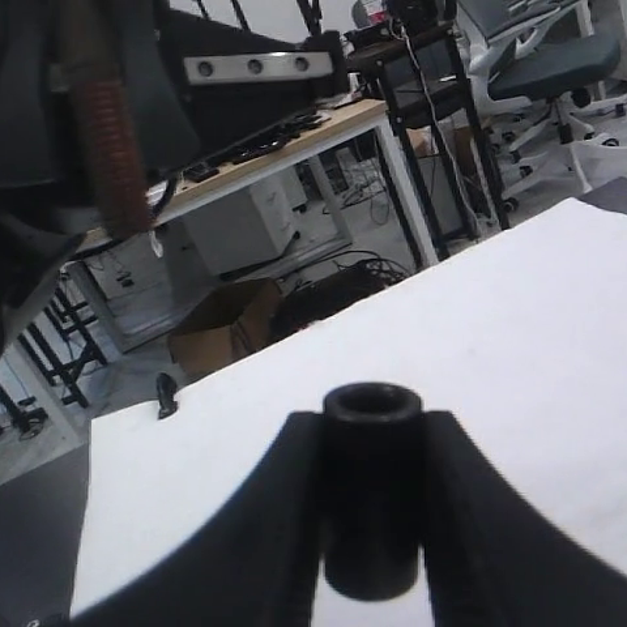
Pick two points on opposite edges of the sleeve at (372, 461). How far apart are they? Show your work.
Actual size ≈ 3.6 cm
Endpoints: (372, 382), (372, 601)
Size in pixels = 601 - 382 = 219 px
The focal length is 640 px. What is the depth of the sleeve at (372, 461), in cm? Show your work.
Distance = focal length × actual size / size in pixels = 640 × 3.6 / 219 = 10.5 cm
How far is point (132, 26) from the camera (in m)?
0.13
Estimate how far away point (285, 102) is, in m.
0.20
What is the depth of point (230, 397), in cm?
63.0
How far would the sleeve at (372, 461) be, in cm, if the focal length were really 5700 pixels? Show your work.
Distance = focal length × actual size / size in pixels = 5700 × 3.6 / 219 = 93.7 cm
